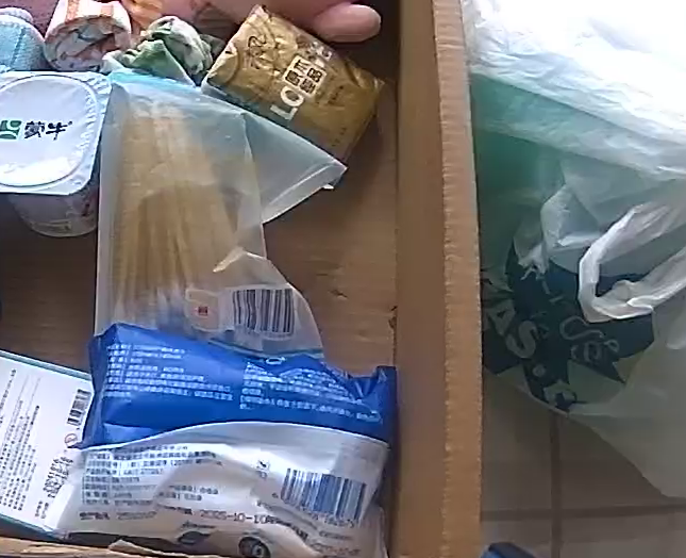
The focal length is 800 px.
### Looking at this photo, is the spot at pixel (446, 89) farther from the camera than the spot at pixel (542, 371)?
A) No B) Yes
A)

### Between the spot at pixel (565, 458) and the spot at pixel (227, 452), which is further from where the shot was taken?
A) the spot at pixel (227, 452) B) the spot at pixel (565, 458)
B)

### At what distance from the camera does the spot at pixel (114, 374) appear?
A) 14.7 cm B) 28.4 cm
B)

